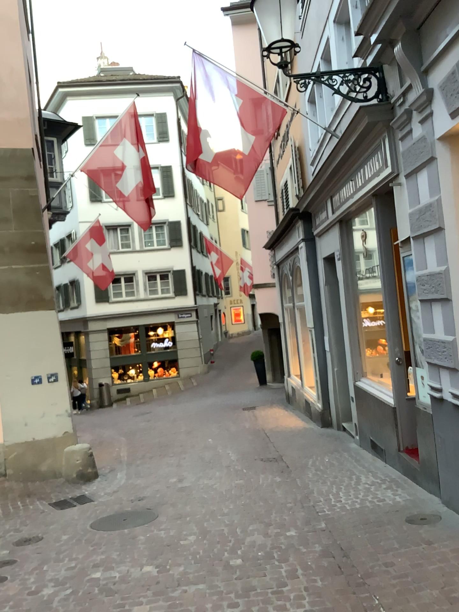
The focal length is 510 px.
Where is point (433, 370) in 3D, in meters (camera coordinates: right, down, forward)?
(1.76, 0.61, 4.43)

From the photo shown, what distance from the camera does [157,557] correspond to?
4016mm

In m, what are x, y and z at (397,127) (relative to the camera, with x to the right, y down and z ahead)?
(1.48, -1.52, 4.52)

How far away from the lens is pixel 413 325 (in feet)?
15.4

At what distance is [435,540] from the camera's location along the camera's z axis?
3.79 metres

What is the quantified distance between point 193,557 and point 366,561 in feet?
4.21

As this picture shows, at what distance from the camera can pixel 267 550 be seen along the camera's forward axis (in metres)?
3.95

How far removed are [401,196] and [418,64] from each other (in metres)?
1.06

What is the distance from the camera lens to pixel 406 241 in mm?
4488

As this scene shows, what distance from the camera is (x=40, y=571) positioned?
3979 millimetres

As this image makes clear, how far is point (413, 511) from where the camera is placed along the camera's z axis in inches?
173

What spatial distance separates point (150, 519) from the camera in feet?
16.2

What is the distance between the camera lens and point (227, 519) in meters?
4.73

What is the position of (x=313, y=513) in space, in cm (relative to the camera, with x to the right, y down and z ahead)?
(77, 194, 464)
